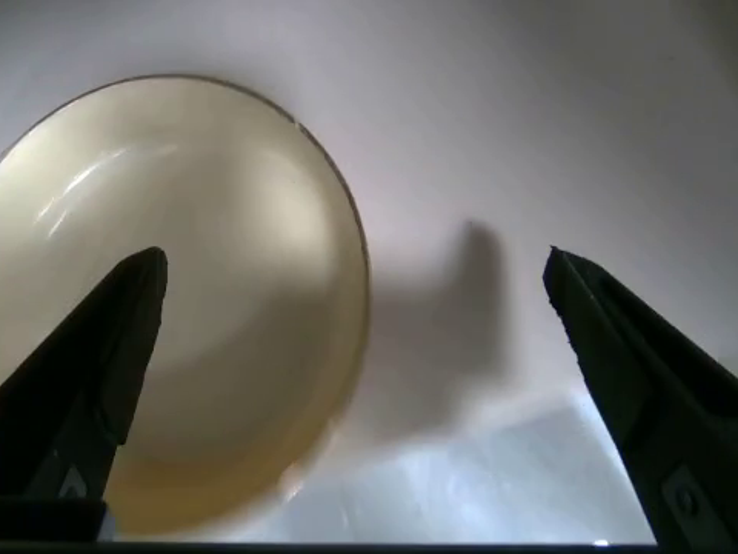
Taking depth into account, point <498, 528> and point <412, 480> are 10.0 cm apart.
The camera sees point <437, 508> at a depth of 55.7 cm.
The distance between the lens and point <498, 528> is 54.9 cm.
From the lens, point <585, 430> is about 55.4 cm away.
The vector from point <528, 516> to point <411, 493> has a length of 12.2 cm.
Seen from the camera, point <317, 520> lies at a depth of 56.6 cm.
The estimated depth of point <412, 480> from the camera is 56.4 cm.
